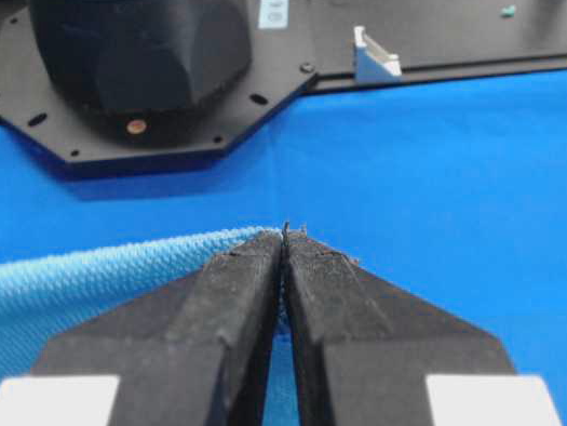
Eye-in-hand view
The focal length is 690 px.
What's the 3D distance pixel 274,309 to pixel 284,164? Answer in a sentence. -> My estimate is 23.9 centimetres.
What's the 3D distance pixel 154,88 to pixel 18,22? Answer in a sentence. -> My estimate is 14.3 centimetres.
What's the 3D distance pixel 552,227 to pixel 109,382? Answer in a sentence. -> My estimate is 31.4 centimetres.
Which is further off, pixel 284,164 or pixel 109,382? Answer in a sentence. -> Pixel 284,164 is further away.
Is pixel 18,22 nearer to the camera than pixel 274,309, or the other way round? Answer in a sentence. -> Pixel 274,309 is nearer.
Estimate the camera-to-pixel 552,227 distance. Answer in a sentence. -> I'd estimate 35.0 centimetres.
